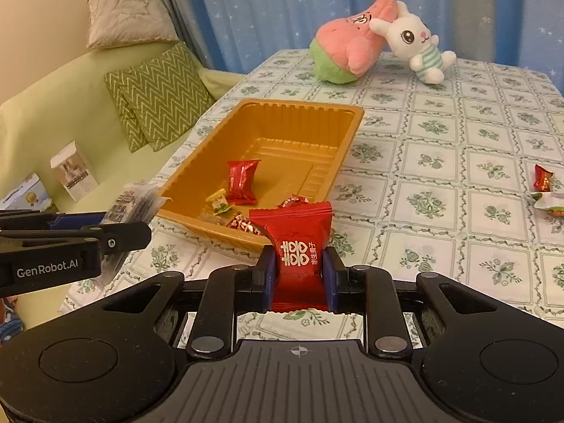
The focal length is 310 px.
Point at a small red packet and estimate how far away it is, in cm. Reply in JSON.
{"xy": [240, 185], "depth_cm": 42.2}
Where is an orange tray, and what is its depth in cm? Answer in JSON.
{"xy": [300, 143], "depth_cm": 51.8}
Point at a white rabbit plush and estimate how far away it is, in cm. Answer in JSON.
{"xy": [407, 35], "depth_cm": 55.9}
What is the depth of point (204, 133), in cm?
58.3
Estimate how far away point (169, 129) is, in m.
1.236
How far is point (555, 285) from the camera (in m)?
0.253
